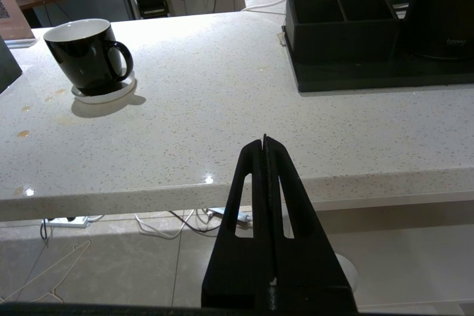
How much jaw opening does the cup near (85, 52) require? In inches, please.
Roughly 3.4 in

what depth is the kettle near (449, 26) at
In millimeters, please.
Roughly 431 mm

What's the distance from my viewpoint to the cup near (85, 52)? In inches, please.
Roughly 15.0 in

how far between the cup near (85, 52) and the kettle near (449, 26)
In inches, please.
Roughly 21.1 in

